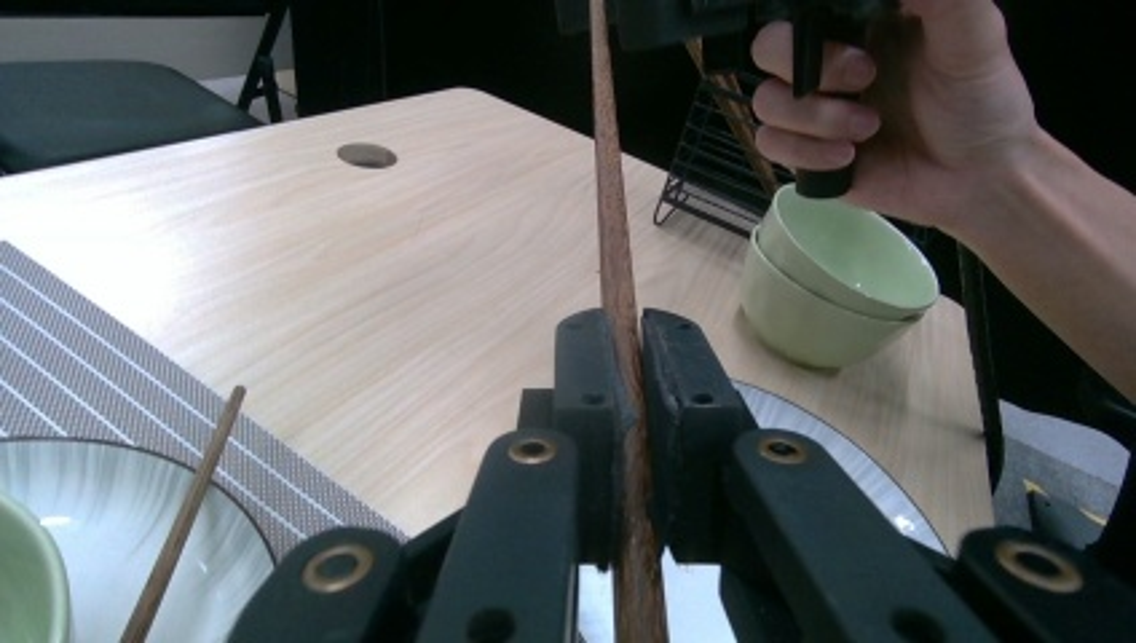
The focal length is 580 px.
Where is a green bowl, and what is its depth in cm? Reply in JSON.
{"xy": [829, 242], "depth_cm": 42.3}
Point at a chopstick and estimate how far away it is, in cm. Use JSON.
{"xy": [143, 614], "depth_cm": 16.1}
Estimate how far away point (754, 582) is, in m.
0.069
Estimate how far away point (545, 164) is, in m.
0.573
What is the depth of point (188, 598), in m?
0.195
